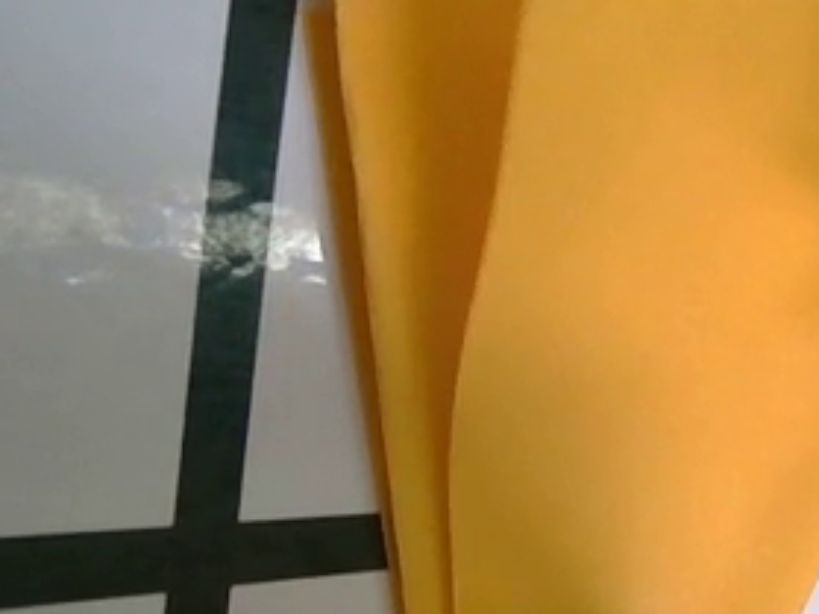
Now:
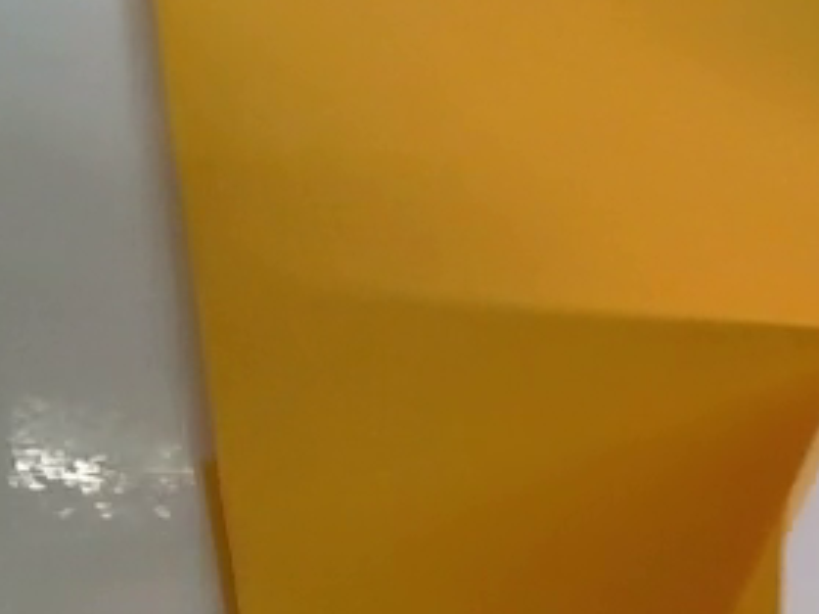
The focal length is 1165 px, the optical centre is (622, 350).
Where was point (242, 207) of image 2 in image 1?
out of view
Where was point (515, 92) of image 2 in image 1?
out of view
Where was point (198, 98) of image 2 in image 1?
out of view
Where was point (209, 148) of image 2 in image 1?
out of view
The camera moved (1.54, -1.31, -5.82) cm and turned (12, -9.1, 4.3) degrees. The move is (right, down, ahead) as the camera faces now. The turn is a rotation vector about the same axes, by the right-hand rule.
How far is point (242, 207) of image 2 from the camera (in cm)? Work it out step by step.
In image 1: out of view, so can't triangulate
Depth ≈ 12.0 cm
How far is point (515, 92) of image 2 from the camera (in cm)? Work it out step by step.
In image 1: out of view, so can't triangulate
Depth ≈ 13.9 cm
